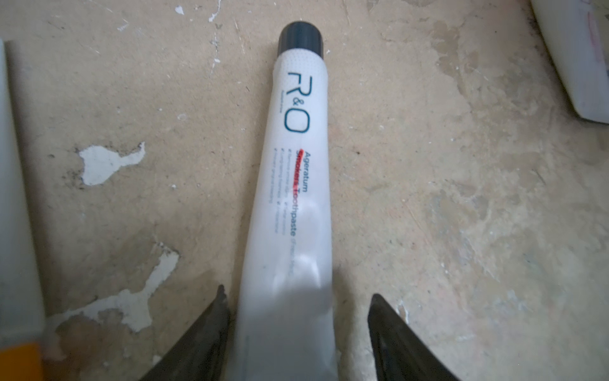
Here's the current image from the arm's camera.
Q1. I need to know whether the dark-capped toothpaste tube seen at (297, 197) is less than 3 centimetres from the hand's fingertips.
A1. No.

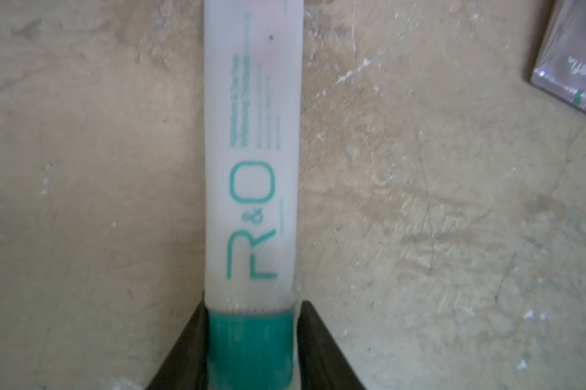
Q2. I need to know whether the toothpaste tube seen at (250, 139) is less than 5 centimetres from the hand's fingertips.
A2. No.

